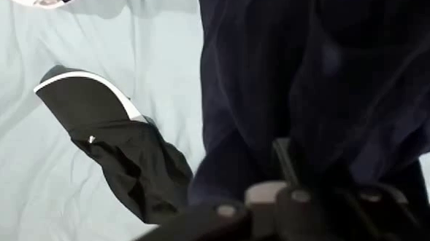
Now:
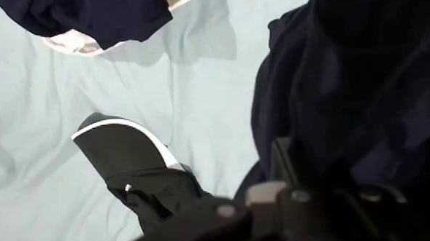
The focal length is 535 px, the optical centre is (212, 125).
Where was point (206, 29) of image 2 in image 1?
out of view
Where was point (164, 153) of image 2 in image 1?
[127, 106]
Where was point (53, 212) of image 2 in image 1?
[17, 165]
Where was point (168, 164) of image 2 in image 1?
[131, 116]
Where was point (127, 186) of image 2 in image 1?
[91, 138]
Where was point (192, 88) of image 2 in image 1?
[154, 41]
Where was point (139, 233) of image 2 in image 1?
[103, 183]
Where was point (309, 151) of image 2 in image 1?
on the gripper
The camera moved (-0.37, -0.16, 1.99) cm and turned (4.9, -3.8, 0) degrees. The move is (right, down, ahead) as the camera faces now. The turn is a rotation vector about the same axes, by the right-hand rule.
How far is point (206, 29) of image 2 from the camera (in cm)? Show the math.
In image 1: out of view, so can't triangulate
Estimated depth ≈ 55.8 cm
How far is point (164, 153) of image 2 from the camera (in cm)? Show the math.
In image 1: (127, 106)
Lens distortion: small
Without the rotation = (127, 106) rotated by (-4.9, 3.8, 0) degrees = (163, 152)
Disparity in x = 163 - 164 = -1 px, too small to triangulate
Estimated depth ≈ 70.1 cm
